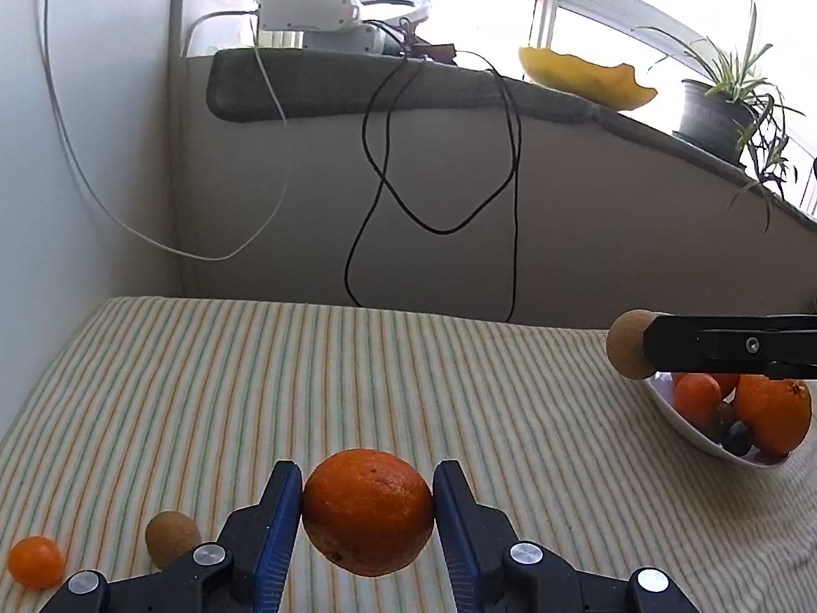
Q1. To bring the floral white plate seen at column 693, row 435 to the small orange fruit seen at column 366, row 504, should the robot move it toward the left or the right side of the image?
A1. left

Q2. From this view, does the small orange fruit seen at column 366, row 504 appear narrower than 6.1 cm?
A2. Yes.

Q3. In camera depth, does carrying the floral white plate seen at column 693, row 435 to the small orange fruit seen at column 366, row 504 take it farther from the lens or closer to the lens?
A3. closer

